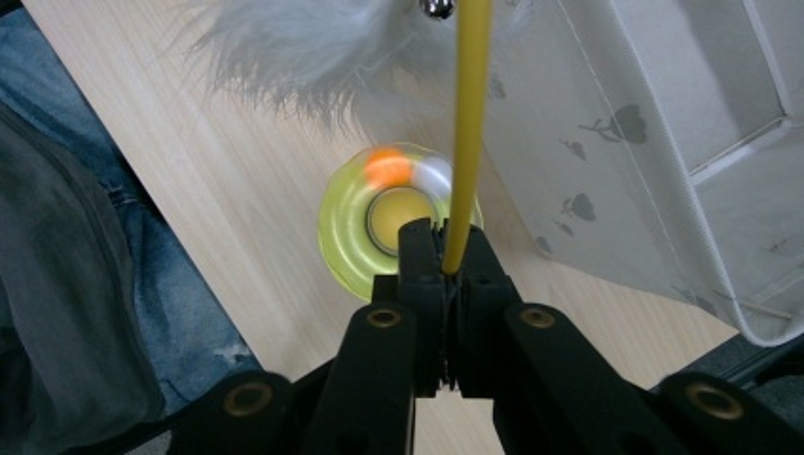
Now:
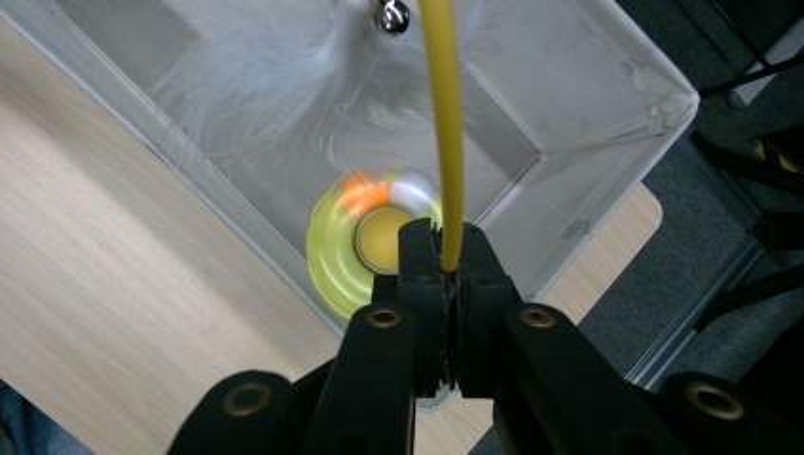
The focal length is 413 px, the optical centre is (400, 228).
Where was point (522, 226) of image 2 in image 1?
[797, 181]
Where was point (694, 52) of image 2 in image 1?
out of view
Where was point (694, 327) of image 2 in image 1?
[755, 380]
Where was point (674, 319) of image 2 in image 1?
[734, 364]
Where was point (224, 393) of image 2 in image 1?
on the gripper
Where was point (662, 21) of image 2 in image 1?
out of view
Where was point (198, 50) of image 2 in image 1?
out of view
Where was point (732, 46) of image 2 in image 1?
out of view
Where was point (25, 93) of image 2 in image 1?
out of view
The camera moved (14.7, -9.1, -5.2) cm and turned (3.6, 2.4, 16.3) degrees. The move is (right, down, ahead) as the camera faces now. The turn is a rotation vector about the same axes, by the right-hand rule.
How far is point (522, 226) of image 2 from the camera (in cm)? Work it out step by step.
Same point in image 1: (797, 181)
Lens distortion: small
Corrected for the turn = (797, 181) rotated by (-3.6, -2.4, -16.3) degrees = (737, 106)
Parallax in x = 737 - 522 = 215 px
Pixels from centre = 737 - 400 = 337 px
Depth = (focal length * move right - pixels from centre * move ahead) / parallax = (413 * 14.7 - 337 * (-5.2)) / 215 = (6071.1 - (-1752.4)) / 215 = 7823.5 / 215 = 36.4 cm
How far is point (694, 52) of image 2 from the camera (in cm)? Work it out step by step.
Same point in image 1: out of view, so can't triangulate
Estimated depth ~ 122.3 cm
